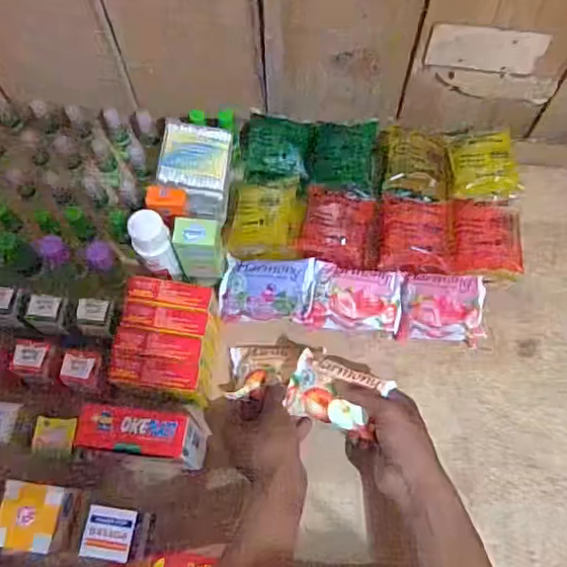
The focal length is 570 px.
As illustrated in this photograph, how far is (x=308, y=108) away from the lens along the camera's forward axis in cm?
79.0

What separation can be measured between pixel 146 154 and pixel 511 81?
0.46 meters

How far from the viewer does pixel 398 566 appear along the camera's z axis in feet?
1.81

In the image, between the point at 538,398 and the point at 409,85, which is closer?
the point at 538,398

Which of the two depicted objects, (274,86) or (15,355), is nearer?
(15,355)

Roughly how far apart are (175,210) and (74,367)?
19.2cm

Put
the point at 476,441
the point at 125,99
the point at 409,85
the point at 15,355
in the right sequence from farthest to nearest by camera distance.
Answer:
the point at 125,99, the point at 409,85, the point at 476,441, the point at 15,355

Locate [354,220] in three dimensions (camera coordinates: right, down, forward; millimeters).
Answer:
(81, -71, 644)

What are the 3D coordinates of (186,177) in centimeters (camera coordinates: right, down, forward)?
(-10.8, -11.8, 63.6)

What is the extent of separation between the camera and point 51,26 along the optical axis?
2.339ft

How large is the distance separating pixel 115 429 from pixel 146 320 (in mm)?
115

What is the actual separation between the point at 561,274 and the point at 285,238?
13.21 inches

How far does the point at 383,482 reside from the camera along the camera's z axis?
0.53 metres

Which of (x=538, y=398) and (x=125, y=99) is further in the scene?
(x=125, y=99)

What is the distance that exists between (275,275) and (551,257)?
0.34 m

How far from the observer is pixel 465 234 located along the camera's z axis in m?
0.64

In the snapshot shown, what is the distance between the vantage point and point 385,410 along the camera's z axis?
52.8 centimetres

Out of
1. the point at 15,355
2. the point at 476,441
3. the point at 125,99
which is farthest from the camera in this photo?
the point at 125,99

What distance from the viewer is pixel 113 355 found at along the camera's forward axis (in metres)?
0.55

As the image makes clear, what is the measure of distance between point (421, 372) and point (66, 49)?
605 mm

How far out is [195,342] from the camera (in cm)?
55.7

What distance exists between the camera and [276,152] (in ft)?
2.20

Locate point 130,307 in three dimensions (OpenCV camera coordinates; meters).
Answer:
(-0.151, 0.023, 0.562)
